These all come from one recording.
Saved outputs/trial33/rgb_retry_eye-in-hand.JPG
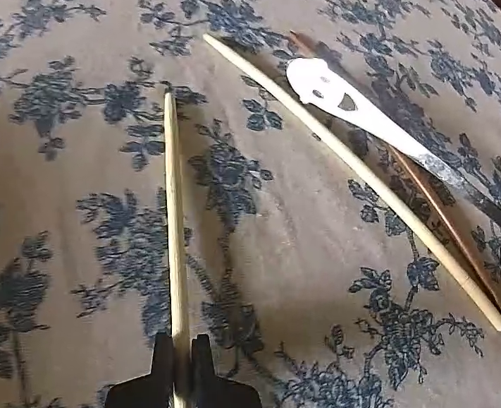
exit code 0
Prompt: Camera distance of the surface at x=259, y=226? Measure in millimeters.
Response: 160 millimeters

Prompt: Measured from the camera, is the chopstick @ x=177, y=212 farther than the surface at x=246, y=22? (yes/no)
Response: no

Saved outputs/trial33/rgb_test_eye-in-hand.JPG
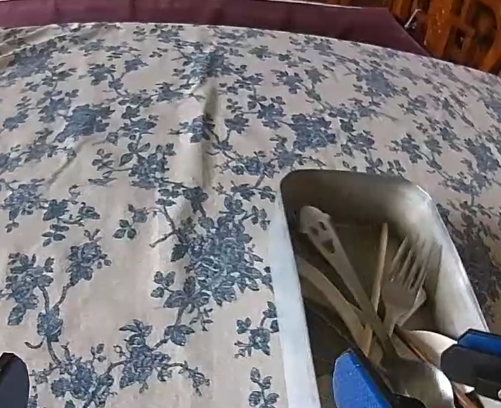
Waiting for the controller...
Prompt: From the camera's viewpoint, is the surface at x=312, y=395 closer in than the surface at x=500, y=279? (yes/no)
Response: yes

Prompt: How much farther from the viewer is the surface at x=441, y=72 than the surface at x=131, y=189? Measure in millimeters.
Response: 318 millimeters

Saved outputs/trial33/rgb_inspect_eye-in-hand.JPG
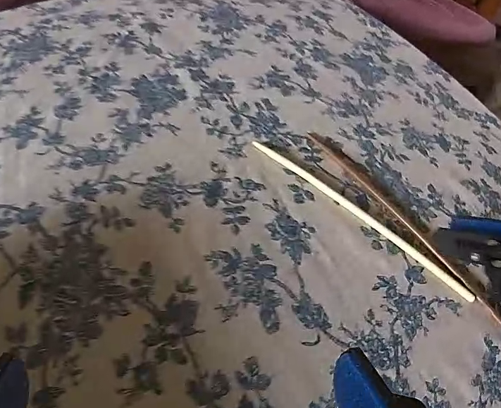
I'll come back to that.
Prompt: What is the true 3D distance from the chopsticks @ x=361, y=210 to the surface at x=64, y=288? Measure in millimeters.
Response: 198 millimeters

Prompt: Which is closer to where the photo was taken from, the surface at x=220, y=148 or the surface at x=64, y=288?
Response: the surface at x=64, y=288

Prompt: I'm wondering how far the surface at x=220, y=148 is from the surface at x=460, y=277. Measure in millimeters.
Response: 196 millimeters

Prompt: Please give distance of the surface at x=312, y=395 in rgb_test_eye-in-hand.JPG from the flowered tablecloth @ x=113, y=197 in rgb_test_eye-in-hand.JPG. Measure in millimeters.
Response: 221 millimeters

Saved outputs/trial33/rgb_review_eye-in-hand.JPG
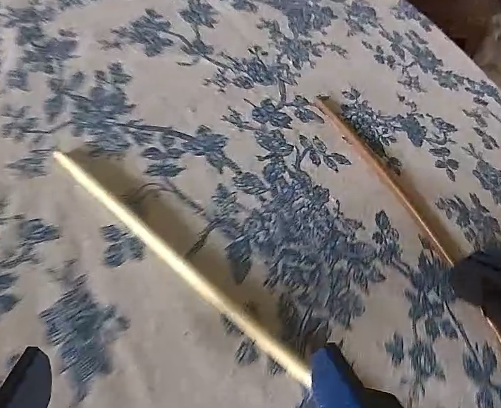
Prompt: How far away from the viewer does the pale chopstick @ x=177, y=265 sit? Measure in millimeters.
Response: 159 millimeters

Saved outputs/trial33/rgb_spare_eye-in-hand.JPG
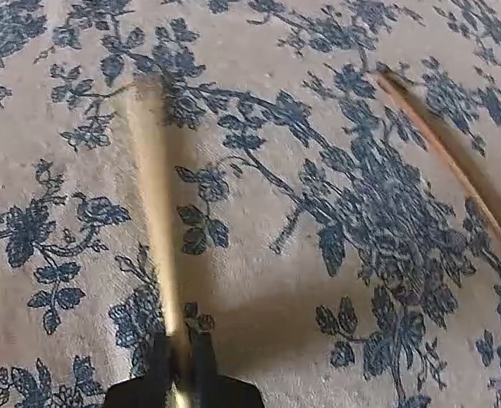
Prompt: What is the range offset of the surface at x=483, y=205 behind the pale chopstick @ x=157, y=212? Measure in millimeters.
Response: 24 millimeters

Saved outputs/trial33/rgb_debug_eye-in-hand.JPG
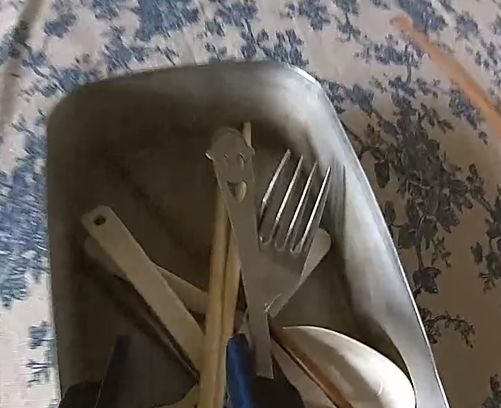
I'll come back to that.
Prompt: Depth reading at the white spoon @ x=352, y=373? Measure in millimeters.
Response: 153 millimeters

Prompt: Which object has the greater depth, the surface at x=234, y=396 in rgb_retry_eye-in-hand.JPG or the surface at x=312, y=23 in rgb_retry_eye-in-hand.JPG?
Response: the surface at x=312, y=23 in rgb_retry_eye-in-hand.JPG

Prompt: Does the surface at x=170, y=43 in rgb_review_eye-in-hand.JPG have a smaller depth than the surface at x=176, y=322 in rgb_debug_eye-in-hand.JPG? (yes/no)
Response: no

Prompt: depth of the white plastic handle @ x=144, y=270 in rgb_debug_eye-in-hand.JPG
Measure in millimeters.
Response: 166 millimeters

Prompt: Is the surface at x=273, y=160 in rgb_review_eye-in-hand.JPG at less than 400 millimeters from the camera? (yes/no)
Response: yes

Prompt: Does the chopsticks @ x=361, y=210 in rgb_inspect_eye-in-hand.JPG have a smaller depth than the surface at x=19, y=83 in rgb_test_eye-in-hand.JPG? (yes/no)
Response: yes

